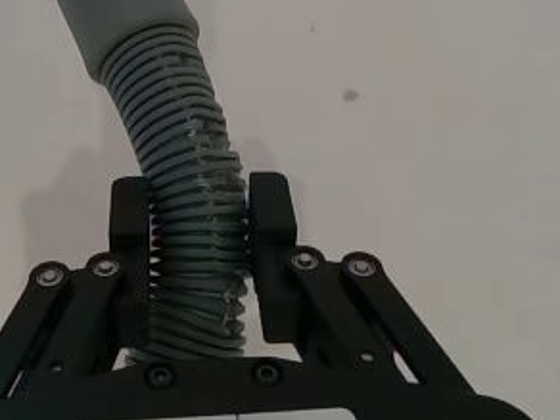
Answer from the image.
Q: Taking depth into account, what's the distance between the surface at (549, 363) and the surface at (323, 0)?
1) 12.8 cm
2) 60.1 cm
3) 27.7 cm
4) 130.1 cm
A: 1
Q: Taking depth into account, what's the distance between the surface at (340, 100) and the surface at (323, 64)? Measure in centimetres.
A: 1.3 cm
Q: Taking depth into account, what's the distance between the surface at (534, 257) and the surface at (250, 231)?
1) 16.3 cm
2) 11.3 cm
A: 2
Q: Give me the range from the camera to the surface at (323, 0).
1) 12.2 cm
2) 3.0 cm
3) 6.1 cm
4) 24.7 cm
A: 4
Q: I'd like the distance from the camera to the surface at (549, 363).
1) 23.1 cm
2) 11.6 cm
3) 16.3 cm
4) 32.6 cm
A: 1
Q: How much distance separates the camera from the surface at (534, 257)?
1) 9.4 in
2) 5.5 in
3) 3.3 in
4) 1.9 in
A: 1
